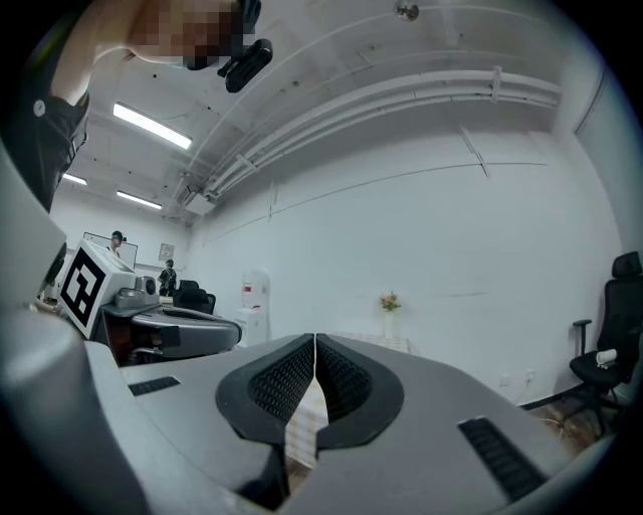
Of the point at (191, 186) and the point at (378, 233), which lies nearer to the camera?
Answer: point at (378, 233)
I'm wondering how far the point at (191, 186) is from the point at (335, 305). (in meters)
Answer: 3.36
I'm trying to figure out how much farther back the point at (270, 270) is than the point at (315, 286). Any idea? (in meters)
Answer: 0.35
What's the camera's distance to the point at (335, 305)? (in meters)
Answer: 1.28
Work out how far the point at (307, 293) is from the camera's viewpoint. (in meters)
Answer: 1.44
What distance separates the point at (315, 286) from the point at (295, 135)? (in meters)
Answer: 1.60
